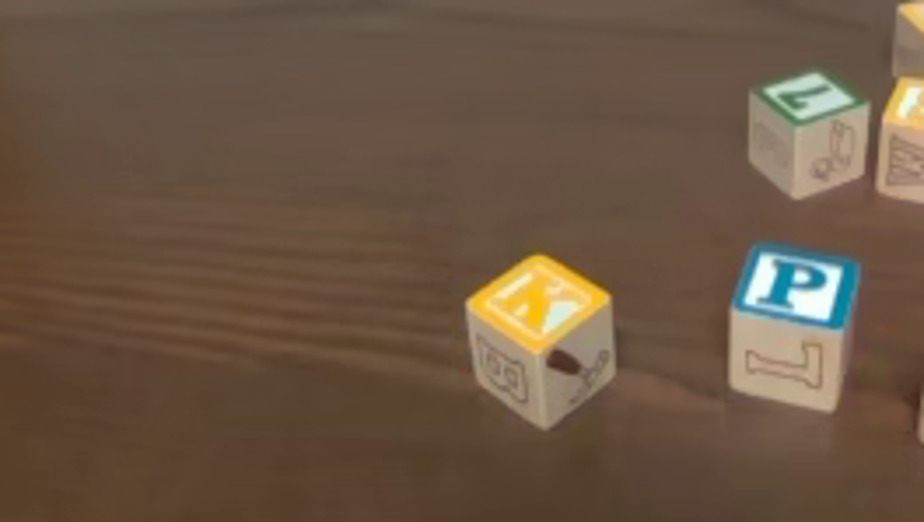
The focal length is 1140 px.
[request] Judging by the image, how wide do you think the cube near x=796, y=285 is in inches? Answer in JSON.
[reply] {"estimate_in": 1.1}
[request] How far back from the lens is the cube near x=796, y=285 in inches? Answer in JSON.
[reply] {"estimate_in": 12.2}
[request] Can you estimate how long the cube near x=796, y=285 is in inches? Answer in JSON.
[reply] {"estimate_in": 1.6}
